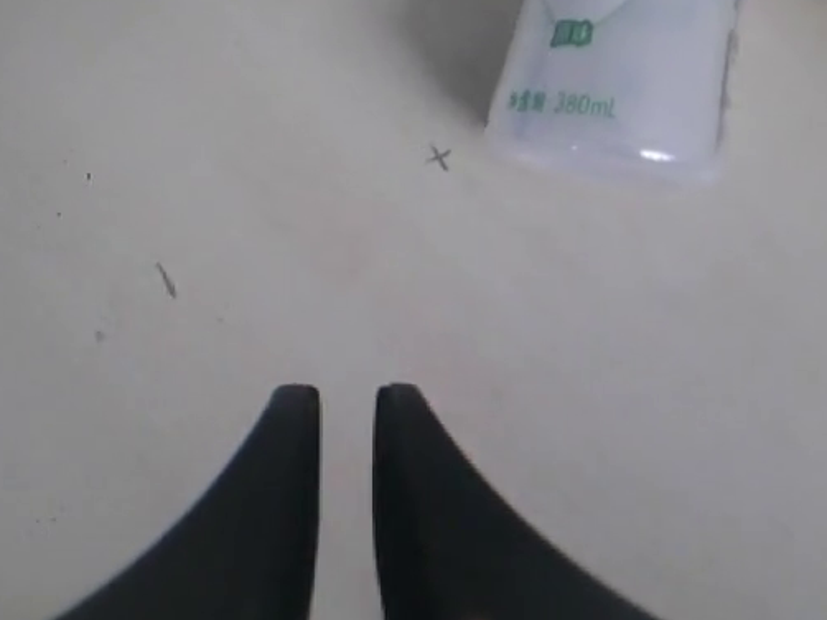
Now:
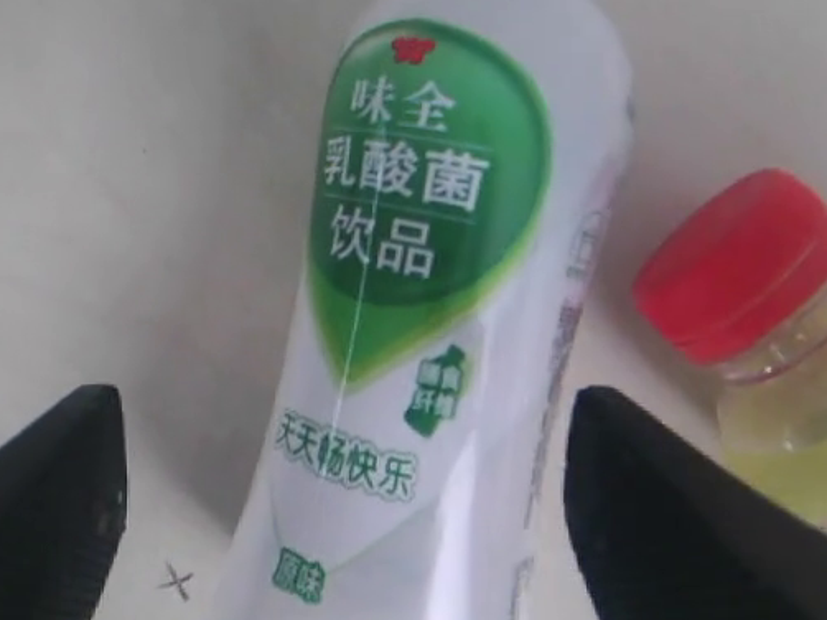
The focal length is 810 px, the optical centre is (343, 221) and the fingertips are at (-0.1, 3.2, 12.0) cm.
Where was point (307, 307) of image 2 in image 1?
out of view
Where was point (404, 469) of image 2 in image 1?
out of view
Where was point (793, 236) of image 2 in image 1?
out of view
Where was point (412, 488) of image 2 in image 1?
out of view
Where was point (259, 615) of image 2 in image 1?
[542, 68]
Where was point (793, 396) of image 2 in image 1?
out of view
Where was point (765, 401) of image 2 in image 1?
out of view
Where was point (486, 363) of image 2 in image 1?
out of view
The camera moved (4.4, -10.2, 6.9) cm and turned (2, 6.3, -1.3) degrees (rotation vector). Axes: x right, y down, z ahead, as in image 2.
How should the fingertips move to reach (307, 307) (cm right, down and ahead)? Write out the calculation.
In image 1: out of view, so can't triangulate
Estimated depth ≈ 15.7 cm
Right of the camera = (x - centre x) * depth / focal length = (307 - 343) * 15.7 / 810 = -0.7 cm
Down from the camera = (y - centre y) * depth / focal length = (307 - 221) * 15.7 / 810 = 1.7 cm
Offset = (right, down, depth) - fingertips = (-0.7, 1.7, 15.7) - (-0.1, 3.2, 12.0) = (-0.6, -1.5, 3.7) cm
If I closed now, would that point be between the fingertips? no
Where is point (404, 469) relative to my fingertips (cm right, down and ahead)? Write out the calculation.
In image 1: out of view, so can't triangulate
Estimated depth ≈ 14.1 cm
Right of the camera = (x - centre x) * depth / focal length = (404 - 343) * 14.1 / 810 = 1.1 cm
Down from the camera = (y - centre y) * depth / focal length = (469 - 221) * 14.1 / 810 = 4.3 cm
Offset = (right, down, depth) - fingertips = (1.1, 4.3, 14.1) - (-0.1, 3.2, 12.0) = (1.2, 1.1, 2.1) cm
If I closed now, would that point be between the fingertips? no
